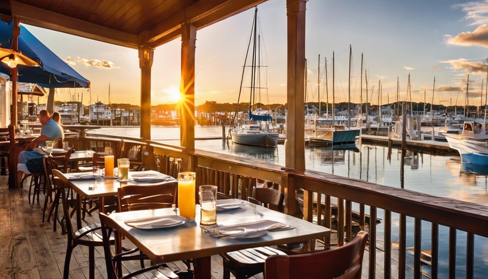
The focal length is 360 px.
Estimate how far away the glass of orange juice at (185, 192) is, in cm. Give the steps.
Edges: (187, 171), (187, 219)
Physical size ≈ 25.6 cm
Size in the image = 219 - 171 = 48 px
Depth = focal length * physical size / size in the image = 360 * 25.6 / 48 = 192.0 cm
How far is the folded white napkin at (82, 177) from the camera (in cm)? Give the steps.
Edges: (68, 177), (96, 175)
Physical size ≈ 25.7 cm
Size in the image = sqrt((96 - 68)^2 + (177 - 175)^2) = 28 px
Depth = focal length * physical size / size in the image = 360 * 25.7 / 28 = 330.4 cm
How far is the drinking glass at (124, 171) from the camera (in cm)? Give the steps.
Edges: (123, 158), (123, 181)
Physical size ≈ 21.1 cm
Size in the image = 181 - 158 = 23 px
Depth = focal length * physical size / size in the image = 360 * 21.1 / 23 = 330.3 cm
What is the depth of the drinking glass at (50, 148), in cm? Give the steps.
Edges: (50, 140), (49, 156)
Physical size ≈ 24.3 cm
Size in the image = sqrt((50 - 49)^2 + (156 - 140)^2) = 16 px
Depth = focal length * physical size / size in the image = 360 * 24.3 / 16 = 546.8 cm
